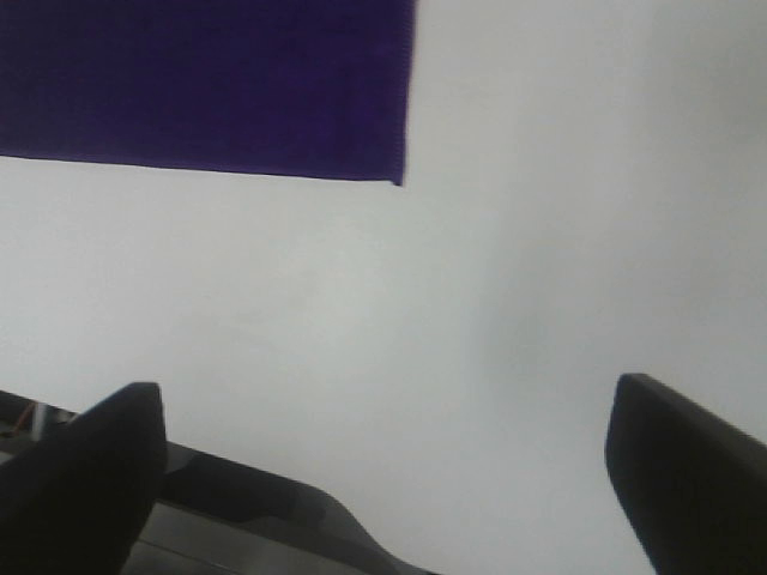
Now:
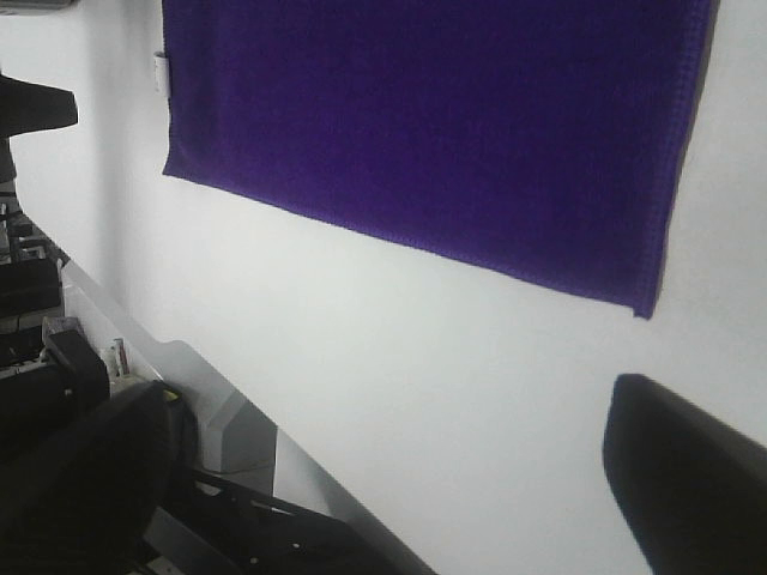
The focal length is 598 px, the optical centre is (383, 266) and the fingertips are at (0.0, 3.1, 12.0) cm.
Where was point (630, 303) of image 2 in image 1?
[390, 177]
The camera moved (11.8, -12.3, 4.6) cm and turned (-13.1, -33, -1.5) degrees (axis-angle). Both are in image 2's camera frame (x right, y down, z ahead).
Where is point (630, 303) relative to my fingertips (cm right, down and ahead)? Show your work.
In image 1: (390, 177)
Lens distortion: small
With the camera's turn undone = (390, 177) rotated by (13.1, 33, 1.5) degrees = (805, -5)
Parallax in y = -5 - 303 = -308 px
Pixels from centre = -5 - 266 = -271 px
Depth = (focal length * move down - pixels from centre * move ahead) / parallax = (598 * (-12.3) - (-271) * 4.6) / (-308) = (-7355.4 - (-1246.6)) / (-308) = -6108.8 / (-308) = 19.8 cm
Right of the camera = (x - centre x) * depth / focal length = (630 - 383) * 19.8 / 598 = 8.2 cm
Down from the camera = (y - centre y) * depth / focal length = (303 - 266) * 19.8 / 598 = 1.2 cm
From the fingertips = (right, down, depth) - fingertips = (8.2, 1.2, 19.8) - (0.0, 3.1, 12.0) = (8.2, -1.9, 7.8) cm
Between the fingers? no
